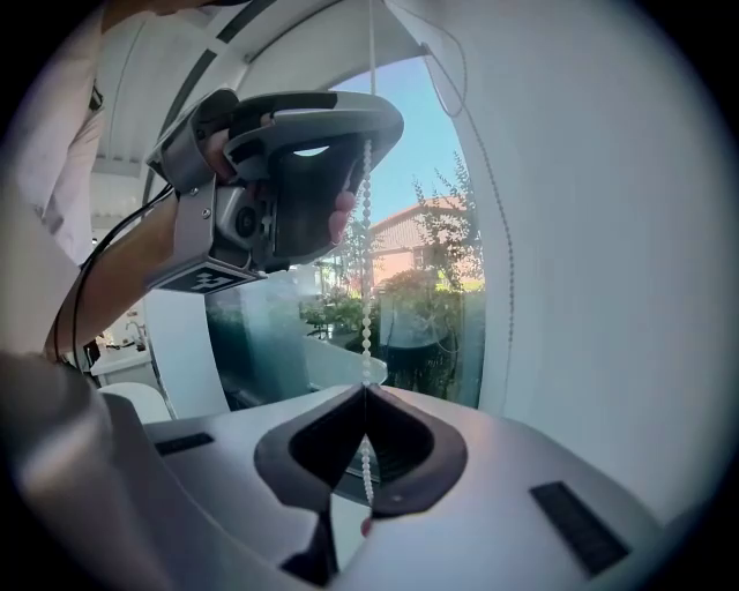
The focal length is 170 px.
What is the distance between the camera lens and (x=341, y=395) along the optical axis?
0.230 ft

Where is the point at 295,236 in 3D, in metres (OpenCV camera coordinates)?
(-0.055, -0.045, 0.119)

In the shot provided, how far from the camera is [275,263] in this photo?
0.415ft

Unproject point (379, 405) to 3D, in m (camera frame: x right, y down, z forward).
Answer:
(0.004, 0.048, 0.070)

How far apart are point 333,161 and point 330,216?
4.3 cm

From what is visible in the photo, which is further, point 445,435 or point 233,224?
point 233,224

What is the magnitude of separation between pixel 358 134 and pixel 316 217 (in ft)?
0.229

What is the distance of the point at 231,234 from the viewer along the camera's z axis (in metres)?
0.093

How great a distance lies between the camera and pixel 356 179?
0.384ft

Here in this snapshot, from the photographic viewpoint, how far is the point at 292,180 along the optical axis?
10.9 cm

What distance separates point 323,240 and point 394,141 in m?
0.097

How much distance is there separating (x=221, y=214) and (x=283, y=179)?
52mm

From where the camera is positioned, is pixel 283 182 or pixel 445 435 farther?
pixel 283 182

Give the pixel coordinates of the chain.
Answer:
(366,335)

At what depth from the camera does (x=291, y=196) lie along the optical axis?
0.364 ft

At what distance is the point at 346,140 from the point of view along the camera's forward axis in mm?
102

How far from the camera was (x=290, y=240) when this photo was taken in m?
0.120
